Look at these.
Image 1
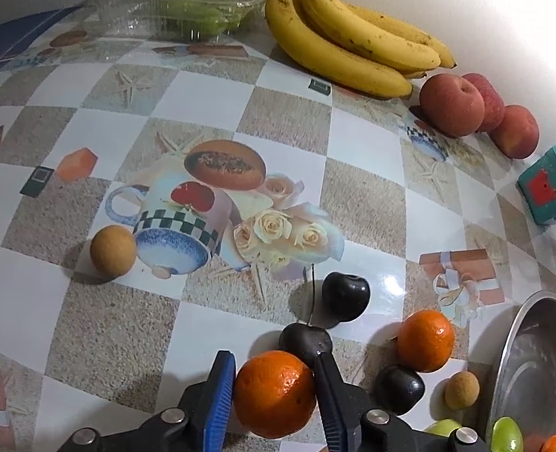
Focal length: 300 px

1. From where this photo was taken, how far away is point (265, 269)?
0.168 meters.
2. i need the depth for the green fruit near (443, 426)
0.127 meters.
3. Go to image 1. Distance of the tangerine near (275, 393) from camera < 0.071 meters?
No.
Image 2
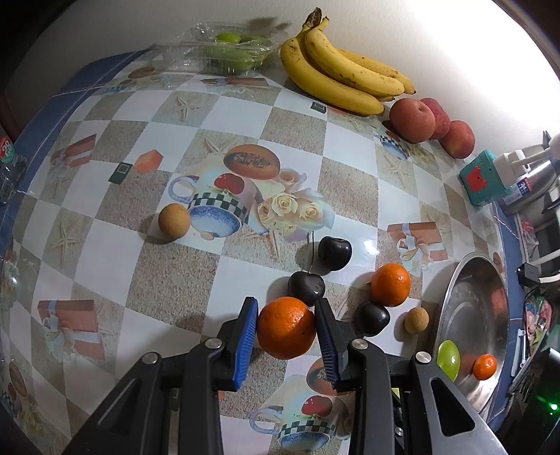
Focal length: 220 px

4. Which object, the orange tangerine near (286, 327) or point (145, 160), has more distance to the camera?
Point (145, 160).
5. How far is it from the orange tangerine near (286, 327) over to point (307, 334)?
0.013 meters.
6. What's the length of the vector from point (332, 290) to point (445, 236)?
0.184 meters.
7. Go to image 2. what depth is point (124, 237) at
0.145 meters.
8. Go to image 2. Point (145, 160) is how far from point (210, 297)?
0.149 meters.
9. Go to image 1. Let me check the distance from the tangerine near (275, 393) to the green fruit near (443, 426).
0.117 meters.
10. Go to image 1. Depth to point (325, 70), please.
0.263 meters.
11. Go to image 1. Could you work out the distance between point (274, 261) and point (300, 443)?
0.103 meters.
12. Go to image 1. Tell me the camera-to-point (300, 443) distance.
0.126 meters.
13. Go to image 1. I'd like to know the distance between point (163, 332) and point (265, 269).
0.066 meters.
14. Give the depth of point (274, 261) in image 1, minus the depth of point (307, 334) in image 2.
0.061 meters.
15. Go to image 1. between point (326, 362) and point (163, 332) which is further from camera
Point (163, 332).
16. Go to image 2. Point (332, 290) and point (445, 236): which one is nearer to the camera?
Point (332, 290).
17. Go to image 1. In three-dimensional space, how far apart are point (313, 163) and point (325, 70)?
0.120 meters.
